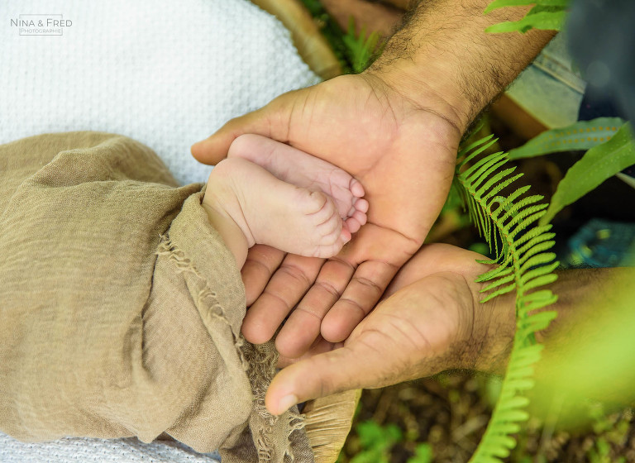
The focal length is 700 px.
**Question:** depth of the blurred green leaf near 570,138
A) 47.2cm
B) 11.9cm
C) 23.7cm
D) 94.1cm
**Answer:** A

